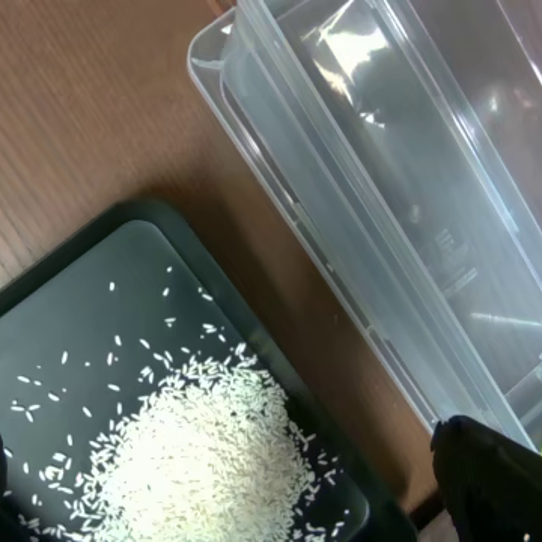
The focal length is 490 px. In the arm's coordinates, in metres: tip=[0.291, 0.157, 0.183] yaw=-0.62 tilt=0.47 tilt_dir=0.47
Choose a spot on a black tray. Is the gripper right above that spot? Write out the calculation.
Black tray: at (56, 313)
Going straight down, the gripper lands at: (138, 318)
Gap right in the picture ~ -0.045 m
Gap up in the picture ~ 0.003 m
Picture right, in the arm's axes = (cos(yaw), sin(yaw)) = (cos(-0.62), sin(-0.62)) = (0.814, -0.581)
Picture up, in the arm's axes = (-sin(yaw), cos(yaw)) = (0.581, 0.814)
Move = gap right * picture right + gap up * picture up = -0.045 * (0.814, -0.581) + 0.003 * (0.581, 0.814) = (-0.035, 0.029) m
New position = tip + move = (0.291, 0.157) + (-0.035, 0.029) = (0.256, 0.186) m
Length of the move = sqrt((-0.035)**2 + 0.029**2) = 0.045 m
Lined up (within 0.02 m)? 0.045 >= 0.02, so no
